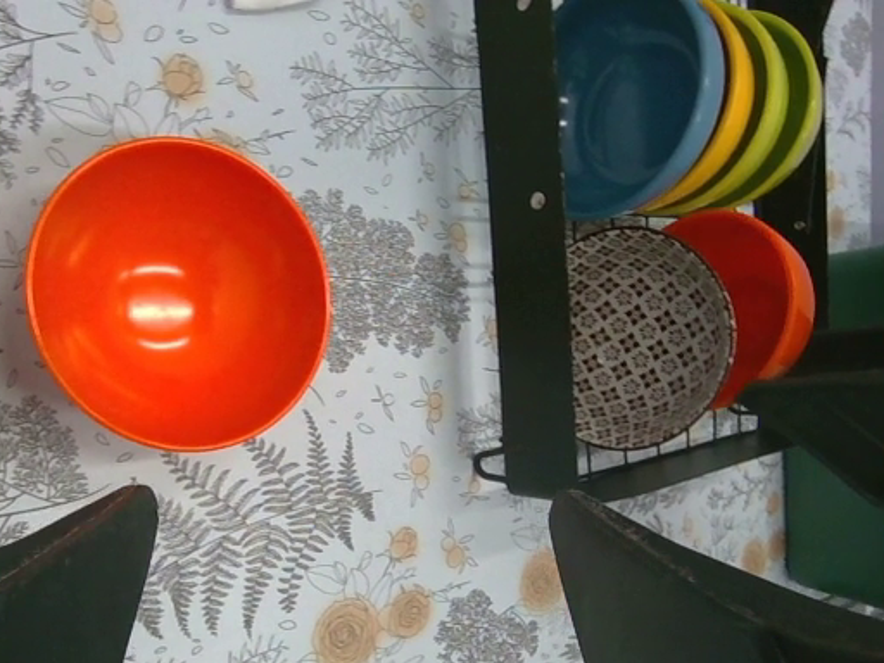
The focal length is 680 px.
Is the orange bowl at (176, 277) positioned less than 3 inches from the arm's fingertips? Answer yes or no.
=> No.
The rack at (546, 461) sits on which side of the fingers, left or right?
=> Right.
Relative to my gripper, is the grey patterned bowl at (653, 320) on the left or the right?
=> Right.
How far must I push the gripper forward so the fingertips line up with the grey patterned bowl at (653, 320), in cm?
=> 18.6 centimeters.
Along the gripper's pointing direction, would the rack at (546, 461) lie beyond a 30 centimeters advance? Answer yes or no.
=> No.
